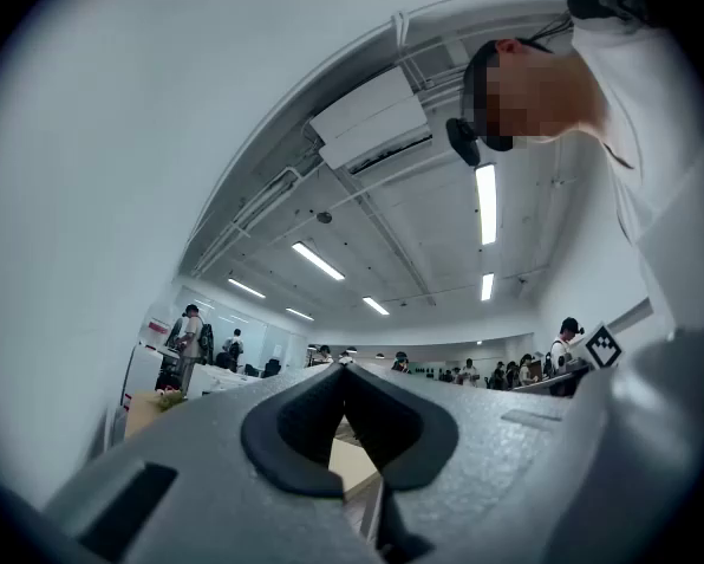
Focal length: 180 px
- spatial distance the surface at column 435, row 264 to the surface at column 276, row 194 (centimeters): 352.4
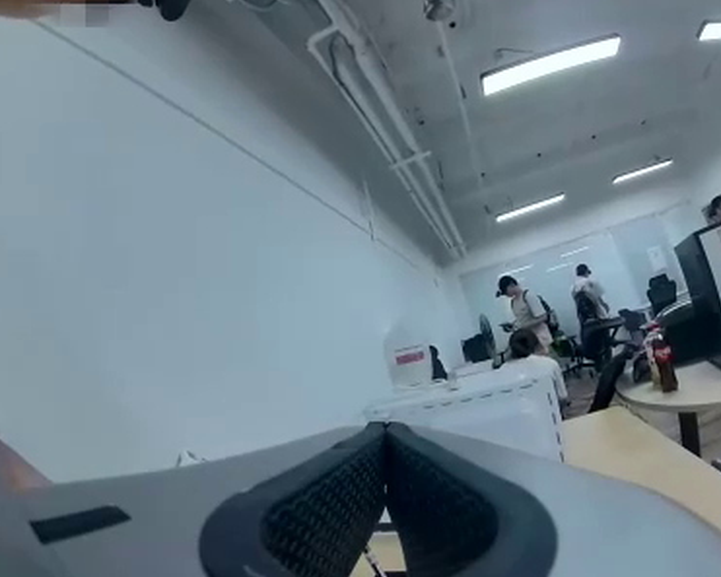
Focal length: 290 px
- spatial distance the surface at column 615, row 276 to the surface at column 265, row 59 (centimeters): 603.1
